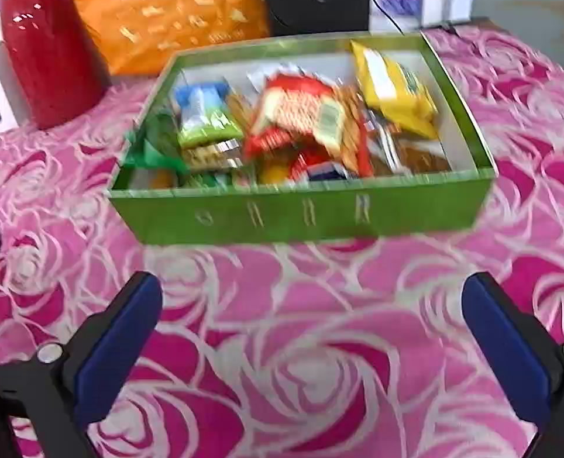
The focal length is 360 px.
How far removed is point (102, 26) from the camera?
0.38m

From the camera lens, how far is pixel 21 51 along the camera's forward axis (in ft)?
1.22

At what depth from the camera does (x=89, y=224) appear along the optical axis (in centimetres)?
31.3

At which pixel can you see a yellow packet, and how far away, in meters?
(394, 89), 0.287 meters

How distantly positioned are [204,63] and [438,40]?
342 mm

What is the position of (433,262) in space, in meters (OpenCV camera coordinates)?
(0.109, 0.027, 0.245)

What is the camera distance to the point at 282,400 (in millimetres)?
197

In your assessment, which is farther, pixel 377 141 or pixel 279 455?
pixel 377 141

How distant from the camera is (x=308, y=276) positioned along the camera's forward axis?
10.01 inches

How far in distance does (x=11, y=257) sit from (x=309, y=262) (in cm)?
29.9

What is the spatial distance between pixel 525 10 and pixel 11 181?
86.9cm

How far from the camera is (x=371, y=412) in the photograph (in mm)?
183

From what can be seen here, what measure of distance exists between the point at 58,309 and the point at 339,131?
0.876ft

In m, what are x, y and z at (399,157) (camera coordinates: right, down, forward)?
(0.087, -0.052, 0.254)

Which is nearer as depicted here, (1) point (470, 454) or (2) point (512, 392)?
(2) point (512, 392)

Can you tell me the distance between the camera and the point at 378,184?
217 mm

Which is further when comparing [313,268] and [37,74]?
[37,74]

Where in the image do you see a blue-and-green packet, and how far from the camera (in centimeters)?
(206,115), 26.1 centimeters

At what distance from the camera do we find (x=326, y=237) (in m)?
0.27
